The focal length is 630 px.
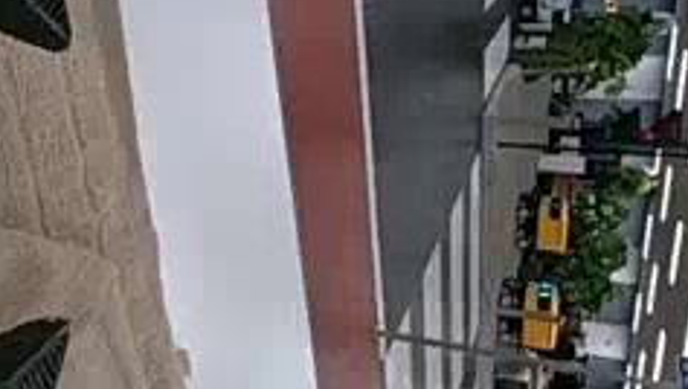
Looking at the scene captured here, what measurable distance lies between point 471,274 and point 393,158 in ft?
10.201

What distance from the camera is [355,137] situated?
3.132m

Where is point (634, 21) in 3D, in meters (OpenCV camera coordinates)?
(3.959, -2.372, 8.767)

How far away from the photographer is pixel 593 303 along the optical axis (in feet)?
32.893

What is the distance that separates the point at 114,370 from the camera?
0.328 meters

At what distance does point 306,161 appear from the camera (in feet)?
8.519

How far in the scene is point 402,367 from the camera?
4347 millimetres

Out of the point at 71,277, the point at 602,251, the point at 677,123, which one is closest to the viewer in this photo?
the point at 71,277

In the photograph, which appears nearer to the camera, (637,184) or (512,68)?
(512,68)

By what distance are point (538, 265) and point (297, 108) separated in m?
8.588

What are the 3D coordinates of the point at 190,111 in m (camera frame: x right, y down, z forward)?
(-0.098, -0.052, 0.393)

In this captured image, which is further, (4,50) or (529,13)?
(529,13)

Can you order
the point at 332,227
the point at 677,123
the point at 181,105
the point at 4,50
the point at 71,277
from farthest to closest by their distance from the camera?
1. the point at 677,123
2. the point at 332,227
3. the point at 181,105
4. the point at 71,277
5. the point at 4,50

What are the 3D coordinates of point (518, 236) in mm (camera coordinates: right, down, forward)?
(2658, 644, 9857)

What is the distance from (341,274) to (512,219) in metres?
6.709

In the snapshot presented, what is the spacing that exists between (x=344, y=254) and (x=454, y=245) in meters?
2.763

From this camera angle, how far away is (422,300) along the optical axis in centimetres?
471.0

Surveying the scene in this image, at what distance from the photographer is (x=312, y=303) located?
276.1cm

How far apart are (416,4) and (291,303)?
3.716 meters

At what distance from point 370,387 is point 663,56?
11400mm

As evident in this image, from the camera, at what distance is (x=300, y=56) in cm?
245.0

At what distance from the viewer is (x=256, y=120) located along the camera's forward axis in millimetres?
472

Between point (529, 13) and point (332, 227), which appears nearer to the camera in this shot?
point (332, 227)
